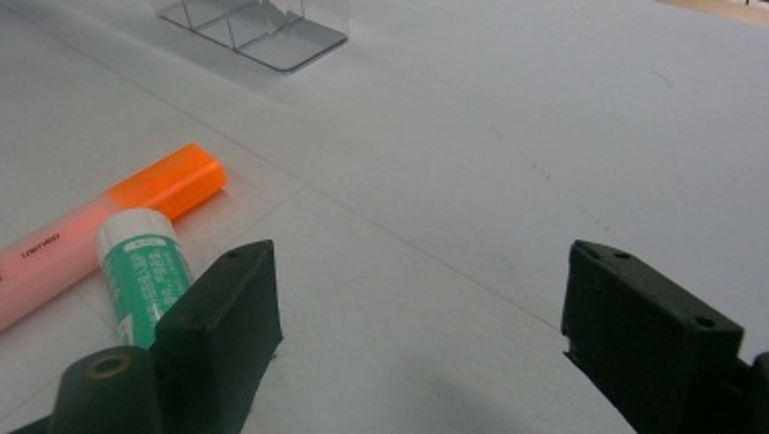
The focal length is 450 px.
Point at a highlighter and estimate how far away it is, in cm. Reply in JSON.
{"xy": [29, 271], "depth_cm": 14.5}
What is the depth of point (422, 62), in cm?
26.2
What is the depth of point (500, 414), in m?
0.134
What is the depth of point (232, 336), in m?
0.074
